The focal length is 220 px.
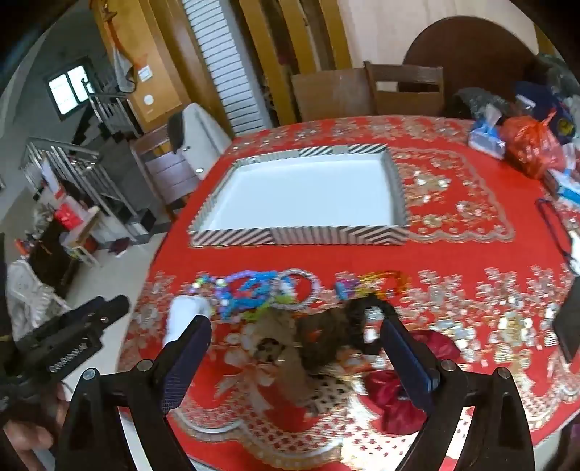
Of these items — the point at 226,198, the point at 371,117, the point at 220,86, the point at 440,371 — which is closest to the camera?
the point at 440,371

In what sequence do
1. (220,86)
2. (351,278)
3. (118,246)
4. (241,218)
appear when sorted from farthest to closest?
(118,246)
(220,86)
(241,218)
(351,278)

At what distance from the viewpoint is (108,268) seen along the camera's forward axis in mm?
1786

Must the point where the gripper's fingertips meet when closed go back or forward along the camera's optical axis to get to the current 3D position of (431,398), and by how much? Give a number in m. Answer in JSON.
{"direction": "back", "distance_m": 0.075}

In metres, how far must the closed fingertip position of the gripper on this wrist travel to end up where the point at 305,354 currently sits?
0.088

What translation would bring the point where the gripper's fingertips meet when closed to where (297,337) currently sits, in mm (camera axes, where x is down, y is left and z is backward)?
(42, -4, -81)

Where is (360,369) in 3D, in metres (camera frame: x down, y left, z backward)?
(0.111, -0.068, -0.194)

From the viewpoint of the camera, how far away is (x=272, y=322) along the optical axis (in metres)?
0.228

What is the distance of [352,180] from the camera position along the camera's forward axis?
371 millimetres

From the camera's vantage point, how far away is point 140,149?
0.803 m

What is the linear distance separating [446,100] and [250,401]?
1.268 meters

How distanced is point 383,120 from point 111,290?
7.537ft

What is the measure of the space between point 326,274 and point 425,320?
0.430 feet

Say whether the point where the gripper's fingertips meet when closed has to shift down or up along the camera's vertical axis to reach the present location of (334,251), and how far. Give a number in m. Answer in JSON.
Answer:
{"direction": "up", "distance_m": 0.044}

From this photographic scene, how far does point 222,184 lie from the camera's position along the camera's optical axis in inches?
16.47

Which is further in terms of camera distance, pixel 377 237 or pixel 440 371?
pixel 377 237

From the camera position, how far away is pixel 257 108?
3.246 feet

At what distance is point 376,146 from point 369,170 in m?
0.054

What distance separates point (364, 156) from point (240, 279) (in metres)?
0.328

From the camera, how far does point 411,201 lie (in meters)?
0.312

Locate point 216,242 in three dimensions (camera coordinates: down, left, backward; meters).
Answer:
(-0.024, 0.120, -0.341)

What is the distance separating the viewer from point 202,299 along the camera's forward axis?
0.255 metres

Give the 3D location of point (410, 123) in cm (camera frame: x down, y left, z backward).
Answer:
(-39.2, -34.7, -50.1)

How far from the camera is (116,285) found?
1.577 metres

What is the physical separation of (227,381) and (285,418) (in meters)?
0.078

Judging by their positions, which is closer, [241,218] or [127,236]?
[241,218]

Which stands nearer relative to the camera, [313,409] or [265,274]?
[313,409]
